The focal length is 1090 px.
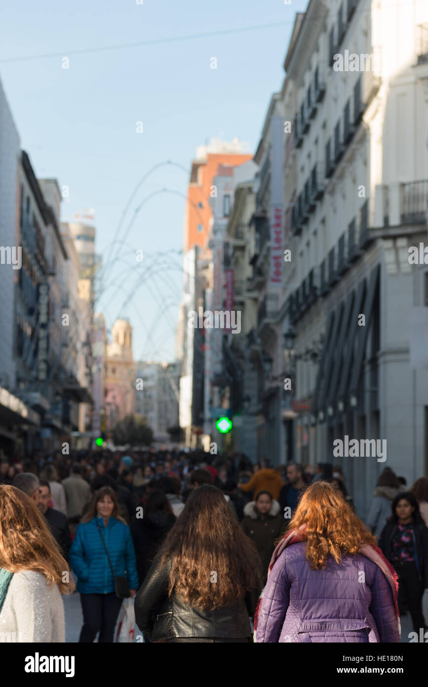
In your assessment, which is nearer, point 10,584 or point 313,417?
point 10,584

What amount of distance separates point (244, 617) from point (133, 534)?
17.4 ft

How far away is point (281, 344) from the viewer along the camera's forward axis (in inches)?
2085

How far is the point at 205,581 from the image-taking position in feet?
16.9

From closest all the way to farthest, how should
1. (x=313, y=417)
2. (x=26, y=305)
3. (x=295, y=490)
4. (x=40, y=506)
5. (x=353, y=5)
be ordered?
(x=40, y=506) < (x=295, y=490) < (x=353, y=5) < (x=313, y=417) < (x=26, y=305)

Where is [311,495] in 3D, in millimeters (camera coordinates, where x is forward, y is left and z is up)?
(5086, -454, -711)

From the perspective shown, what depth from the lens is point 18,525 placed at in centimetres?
439

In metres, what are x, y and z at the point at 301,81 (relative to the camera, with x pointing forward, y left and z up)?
(44.34, -3.58, 10.64)

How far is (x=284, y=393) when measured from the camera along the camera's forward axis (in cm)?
4391

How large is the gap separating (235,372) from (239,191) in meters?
11.9

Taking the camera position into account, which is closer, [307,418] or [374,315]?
[374,315]

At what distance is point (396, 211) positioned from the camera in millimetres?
25000

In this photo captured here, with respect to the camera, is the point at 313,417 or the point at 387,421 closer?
the point at 387,421

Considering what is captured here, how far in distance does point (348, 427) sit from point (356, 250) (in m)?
5.24

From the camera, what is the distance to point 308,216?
4012 cm

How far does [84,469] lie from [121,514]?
9.87m

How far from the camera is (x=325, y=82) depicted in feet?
118

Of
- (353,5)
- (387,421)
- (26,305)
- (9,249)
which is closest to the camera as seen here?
(387,421)

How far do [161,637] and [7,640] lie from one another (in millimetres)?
1117

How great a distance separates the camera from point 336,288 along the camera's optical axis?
33062mm

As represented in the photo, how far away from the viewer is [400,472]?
24328 millimetres

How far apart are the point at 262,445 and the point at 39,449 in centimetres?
1529

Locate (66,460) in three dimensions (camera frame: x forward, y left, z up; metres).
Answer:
(30.72, 4.16, -3.31)
